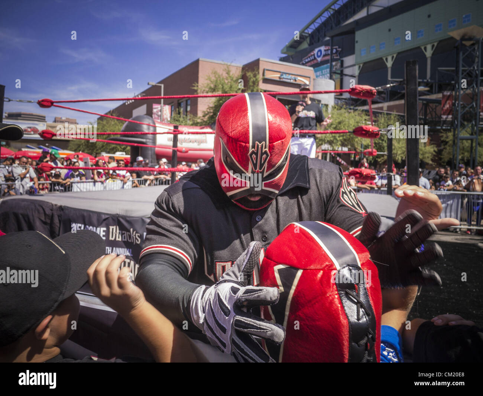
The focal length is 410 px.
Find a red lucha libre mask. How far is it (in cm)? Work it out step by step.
Position in the image: (323, 295)
Endpoints: (299, 222), (344, 360)
Apparent size = √((344 - 299)² + (360 - 222)²) = 145 px
Real size ≈ 24.9 cm
Depth = focal length × real size / apparent size = 410 × 24.9 / 145 = 70.4 cm
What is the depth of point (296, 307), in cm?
69.5
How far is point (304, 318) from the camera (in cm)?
68.4
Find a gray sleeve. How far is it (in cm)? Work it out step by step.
Position in the image: (167, 286)
Endpoints: (148, 255), (191, 330)
Apparent size = √((191 - 148)² + (330 - 255)²) = 86 px
Real size ≈ 17.7 cm
Depth = focal length × real size / apparent size = 410 × 17.7 / 86 = 84.4 cm
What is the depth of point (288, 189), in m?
1.048
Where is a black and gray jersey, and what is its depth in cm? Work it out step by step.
Position in the image: (233, 226)
Endpoints: (146, 239), (352, 191)
Apparent size = √((352 - 146)² + (239 - 191)²) = 212 px
Real size ≈ 54.1 cm
Depth = focal length × real size / apparent size = 410 × 54.1 / 212 = 104.6 cm
